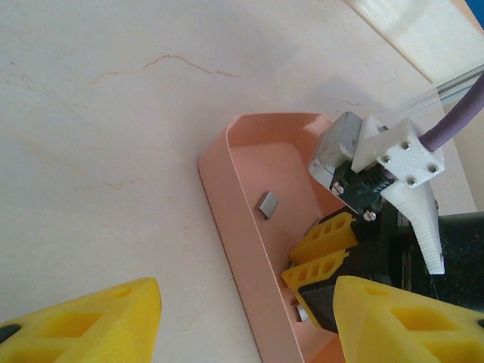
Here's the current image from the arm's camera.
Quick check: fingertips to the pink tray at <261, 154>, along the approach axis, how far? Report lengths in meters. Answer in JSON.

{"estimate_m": 0.163}

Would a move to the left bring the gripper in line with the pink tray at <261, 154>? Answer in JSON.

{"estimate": false}

